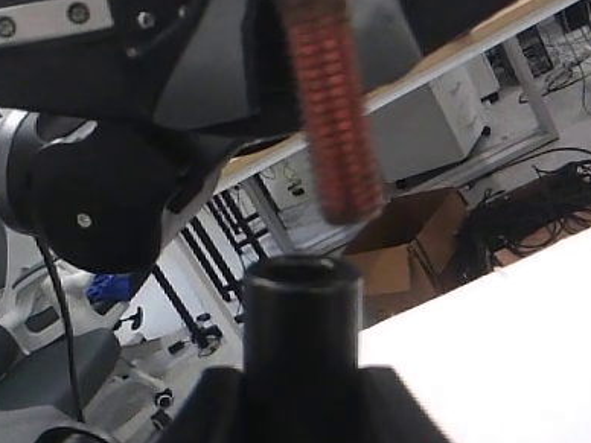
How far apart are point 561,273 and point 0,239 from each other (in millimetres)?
2156

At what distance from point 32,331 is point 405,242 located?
1.29m

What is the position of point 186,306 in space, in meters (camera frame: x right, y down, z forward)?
(-0.440, 0.344, 3.009)

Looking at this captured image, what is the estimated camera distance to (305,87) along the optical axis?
9.7 cm

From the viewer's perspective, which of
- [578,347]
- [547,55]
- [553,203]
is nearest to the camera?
[578,347]

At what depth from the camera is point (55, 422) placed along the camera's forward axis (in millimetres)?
440

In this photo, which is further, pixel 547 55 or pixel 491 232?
pixel 547 55

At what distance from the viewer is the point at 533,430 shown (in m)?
0.49

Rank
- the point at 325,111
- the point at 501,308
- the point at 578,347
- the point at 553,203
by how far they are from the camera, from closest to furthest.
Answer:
the point at 325,111 → the point at 578,347 → the point at 501,308 → the point at 553,203

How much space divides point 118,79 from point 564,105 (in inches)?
129.36

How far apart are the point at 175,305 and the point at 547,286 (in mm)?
2354

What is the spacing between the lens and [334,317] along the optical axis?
0.10 m

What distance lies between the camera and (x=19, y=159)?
25.5cm

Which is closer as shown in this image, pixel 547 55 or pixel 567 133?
pixel 567 133

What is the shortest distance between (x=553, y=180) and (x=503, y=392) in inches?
67.12

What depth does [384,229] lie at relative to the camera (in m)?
2.42

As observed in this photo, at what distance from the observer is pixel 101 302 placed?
264.5 centimetres

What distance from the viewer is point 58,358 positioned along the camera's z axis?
2.33 metres

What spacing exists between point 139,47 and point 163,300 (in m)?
2.94

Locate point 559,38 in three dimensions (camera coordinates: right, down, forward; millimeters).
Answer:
(1235, -854, 3492)

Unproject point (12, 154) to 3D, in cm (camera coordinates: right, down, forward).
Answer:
(-9.7, -2.3, 25.7)

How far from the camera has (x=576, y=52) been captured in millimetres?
3394

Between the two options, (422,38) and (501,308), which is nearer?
(422,38)
